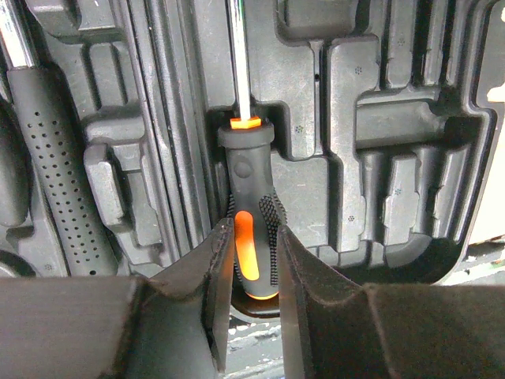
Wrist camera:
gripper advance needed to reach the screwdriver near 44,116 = 2.3 cm
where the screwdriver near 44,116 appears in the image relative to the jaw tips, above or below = Above
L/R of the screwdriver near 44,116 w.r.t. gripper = Left
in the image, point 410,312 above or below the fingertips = Below
